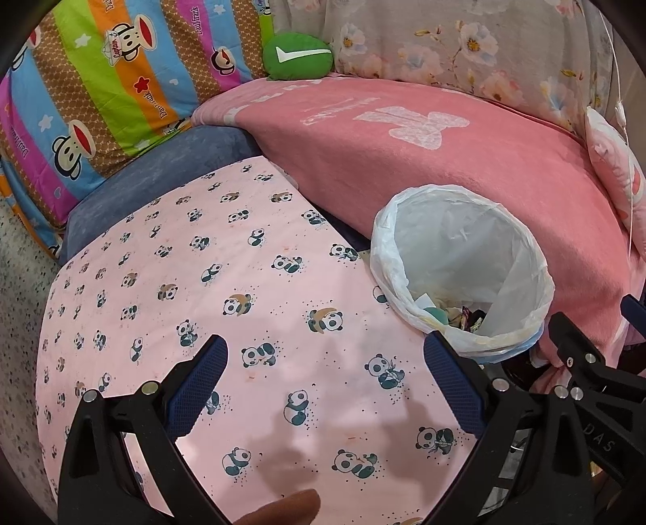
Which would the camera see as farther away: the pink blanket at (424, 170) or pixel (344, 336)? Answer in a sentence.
The pink blanket at (424, 170) is further away.

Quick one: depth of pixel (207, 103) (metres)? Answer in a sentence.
Its depth is about 0.836 m.

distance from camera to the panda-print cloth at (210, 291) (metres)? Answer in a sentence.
The panda-print cloth at (210, 291) sits about 0.284 m away.

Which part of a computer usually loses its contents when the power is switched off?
RAM, the main memory

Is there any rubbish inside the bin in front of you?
Yes, there are some scraps in the bottom of the bin.

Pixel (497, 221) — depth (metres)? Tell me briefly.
0.318 m, roughly.

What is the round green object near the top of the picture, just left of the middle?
It looks like a green cushion with a white swoosh or check-mark shape on it.

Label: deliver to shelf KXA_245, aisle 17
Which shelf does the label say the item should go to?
Shelf KXA_245

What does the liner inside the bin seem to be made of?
The liner seems to be made of thin, whitish plastic.

